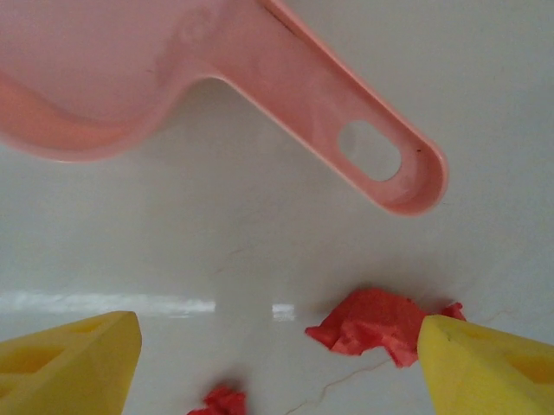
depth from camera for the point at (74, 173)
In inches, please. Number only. 5.2
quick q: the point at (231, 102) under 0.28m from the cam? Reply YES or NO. YES
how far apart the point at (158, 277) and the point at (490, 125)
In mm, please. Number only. 160
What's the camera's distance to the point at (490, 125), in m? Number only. 0.147
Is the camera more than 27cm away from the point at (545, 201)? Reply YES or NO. NO
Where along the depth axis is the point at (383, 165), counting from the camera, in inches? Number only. 5.8
